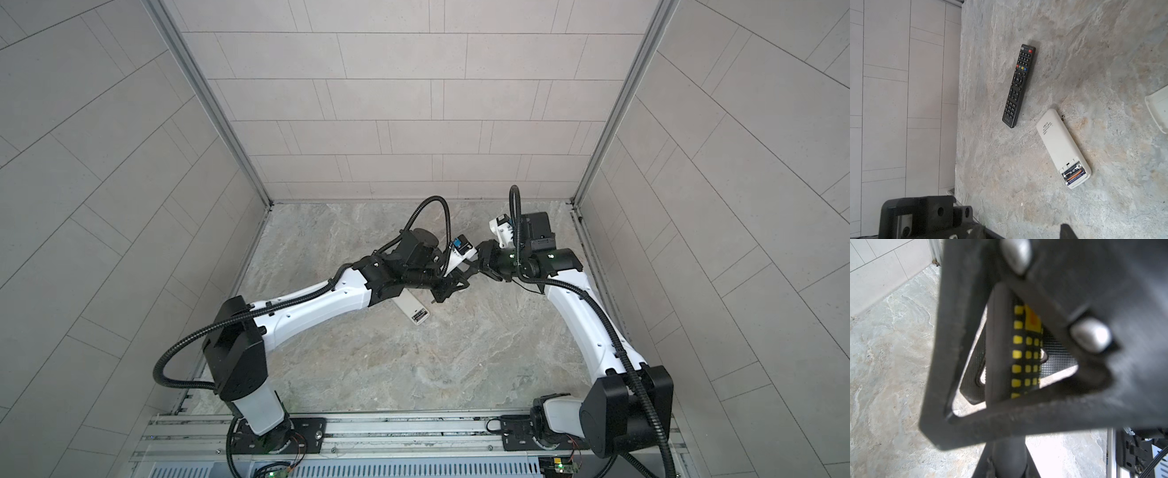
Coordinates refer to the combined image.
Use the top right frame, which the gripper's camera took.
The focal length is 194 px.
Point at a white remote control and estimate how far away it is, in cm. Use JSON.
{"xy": [1062, 145], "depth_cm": 34.1}
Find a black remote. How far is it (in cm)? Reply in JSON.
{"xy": [1019, 84], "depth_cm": 43.8}
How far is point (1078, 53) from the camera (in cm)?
33.9
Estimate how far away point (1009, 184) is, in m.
0.49
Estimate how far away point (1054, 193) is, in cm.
37.8
